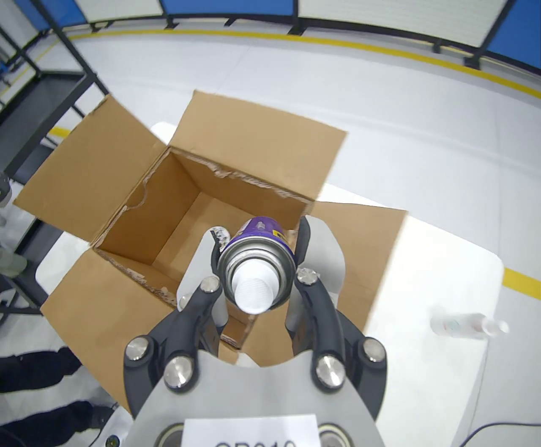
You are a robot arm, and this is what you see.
- How far away from the viewer does the purple spray can at pixel (255, 254) sit?
- 97 mm
- What's the distance from my viewpoint to the surface at (445, 315)?
- 363 mm
- Between the purple spray can at pixel (255, 254) and the surface at (445, 315), how far is it?
- 464 mm
